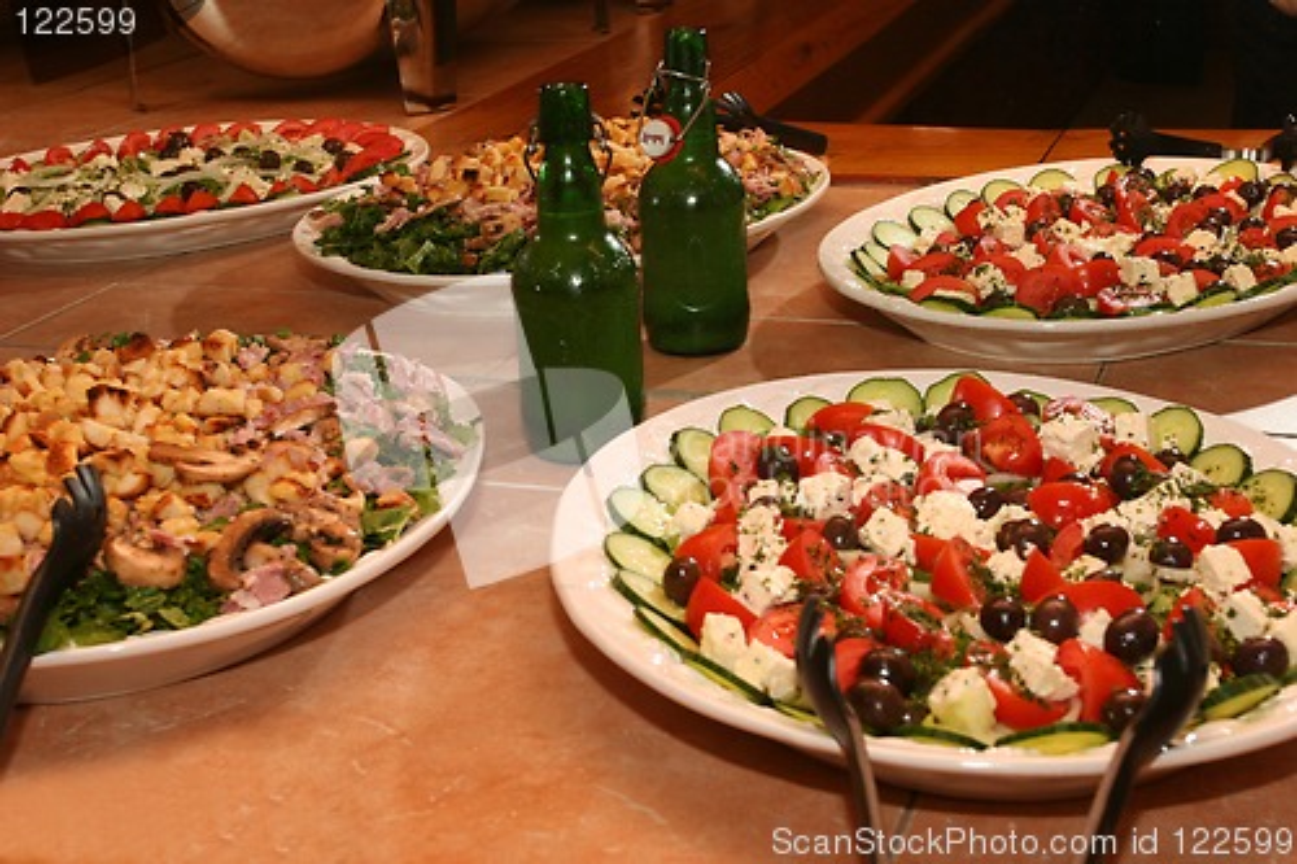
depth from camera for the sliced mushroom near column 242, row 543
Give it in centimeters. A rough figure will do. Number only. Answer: 136
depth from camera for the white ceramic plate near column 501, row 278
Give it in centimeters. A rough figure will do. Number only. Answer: 187
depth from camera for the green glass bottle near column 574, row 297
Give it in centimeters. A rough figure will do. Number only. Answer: 156
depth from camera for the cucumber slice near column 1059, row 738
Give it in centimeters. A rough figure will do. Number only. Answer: 116
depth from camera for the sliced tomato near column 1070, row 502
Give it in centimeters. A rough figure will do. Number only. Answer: 136
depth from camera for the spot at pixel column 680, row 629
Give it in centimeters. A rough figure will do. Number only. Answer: 130
